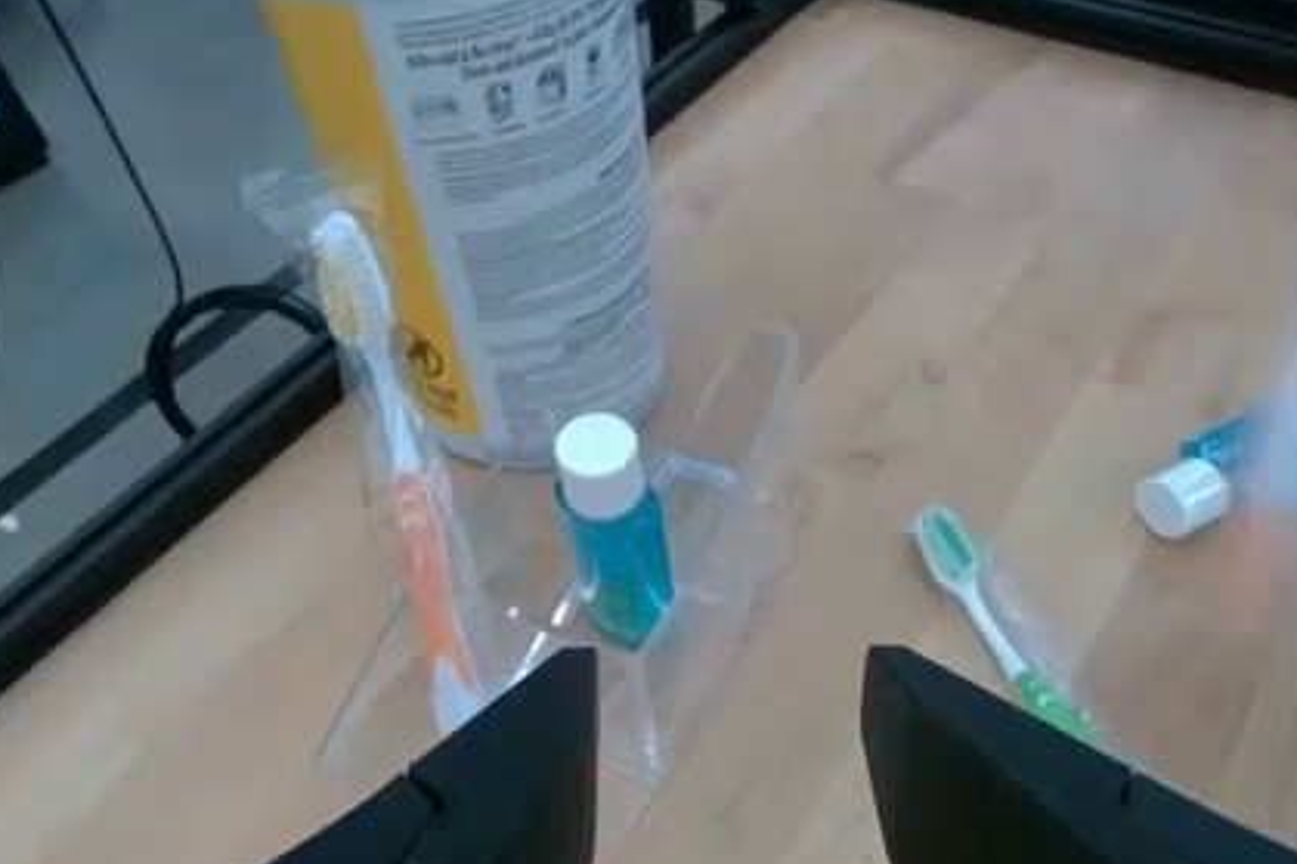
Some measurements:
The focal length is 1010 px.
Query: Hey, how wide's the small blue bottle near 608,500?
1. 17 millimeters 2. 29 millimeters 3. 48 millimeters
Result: 2.
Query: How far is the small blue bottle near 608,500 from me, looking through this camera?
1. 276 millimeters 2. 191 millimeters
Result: 1.
